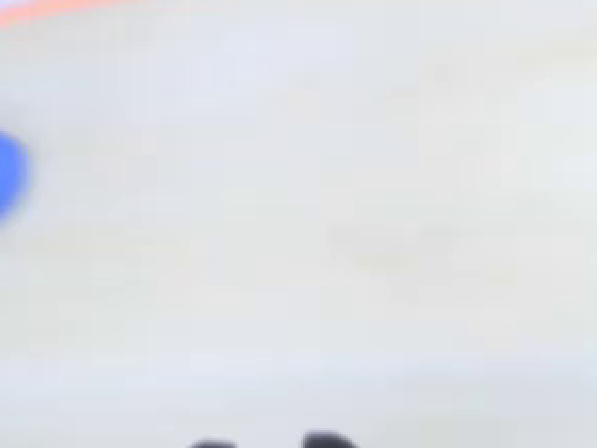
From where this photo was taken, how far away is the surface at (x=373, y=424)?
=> From where the picture was taken, the surface at (x=373, y=424) is about 25.7 centimeters away.
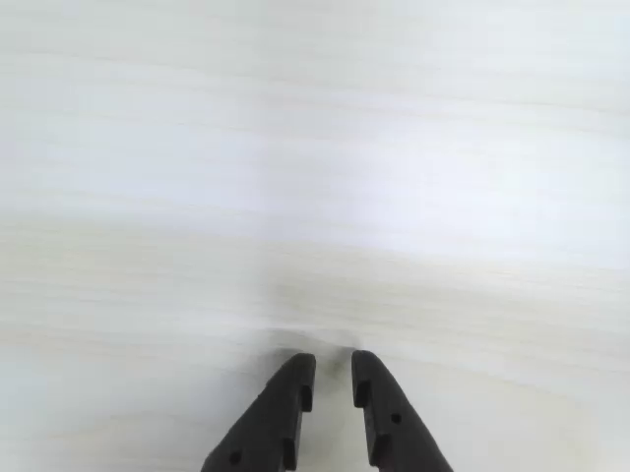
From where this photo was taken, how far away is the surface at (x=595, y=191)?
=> From where the picture was taken, the surface at (x=595, y=191) is about 12.9 centimeters away.
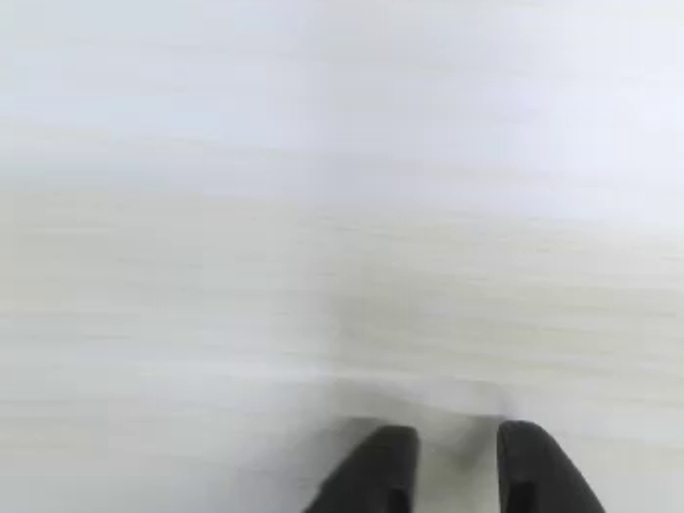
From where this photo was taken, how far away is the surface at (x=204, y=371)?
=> From where the picture was taken, the surface at (x=204, y=371) is about 13.7 centimeters away.
